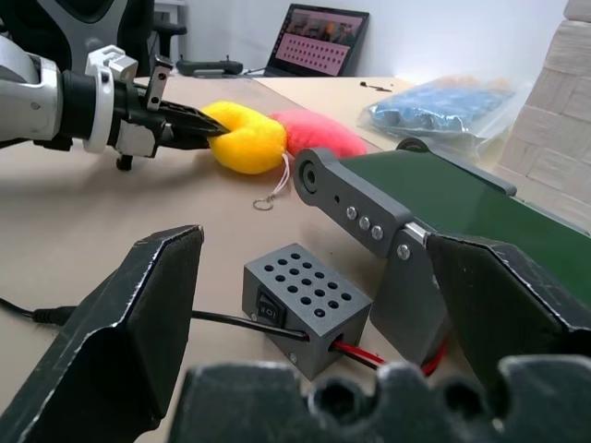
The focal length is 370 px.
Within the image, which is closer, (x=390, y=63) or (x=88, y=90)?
(x=88, y=90)

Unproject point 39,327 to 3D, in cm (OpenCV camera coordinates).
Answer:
(-13.6, 5.8, 19.5)

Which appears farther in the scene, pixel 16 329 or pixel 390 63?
pixel 390 63

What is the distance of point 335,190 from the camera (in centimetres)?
23.0

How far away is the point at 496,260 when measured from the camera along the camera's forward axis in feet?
0.235

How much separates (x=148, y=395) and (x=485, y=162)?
482 millimetres

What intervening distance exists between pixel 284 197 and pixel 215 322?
0.155m

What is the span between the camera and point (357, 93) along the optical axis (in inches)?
28.00

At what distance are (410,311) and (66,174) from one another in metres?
0.310

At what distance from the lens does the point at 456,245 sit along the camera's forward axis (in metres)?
0.087

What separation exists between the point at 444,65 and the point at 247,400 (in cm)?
85.7

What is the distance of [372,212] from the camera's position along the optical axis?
206 mm

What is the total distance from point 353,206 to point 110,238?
172 mm

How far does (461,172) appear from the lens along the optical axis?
10.90 inches

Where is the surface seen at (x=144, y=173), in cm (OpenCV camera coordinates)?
(-14.0, -4.4, 34.7)

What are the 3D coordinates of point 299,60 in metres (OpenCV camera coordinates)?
(0.025, -0.468, 1.069)

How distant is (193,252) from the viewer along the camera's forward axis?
94 millimetres

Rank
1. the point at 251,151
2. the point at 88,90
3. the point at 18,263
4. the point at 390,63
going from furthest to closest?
1. the point at 390,63
2. the point at 251,151
3. the point at 88,90
4. the point at 18,263

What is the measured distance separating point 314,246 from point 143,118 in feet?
0.569

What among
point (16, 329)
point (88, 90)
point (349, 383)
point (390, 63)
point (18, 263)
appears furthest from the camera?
point (390, 63)

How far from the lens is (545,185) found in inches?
13.58

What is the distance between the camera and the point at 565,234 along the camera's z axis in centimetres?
21.7

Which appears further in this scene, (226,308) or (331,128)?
(331,128)
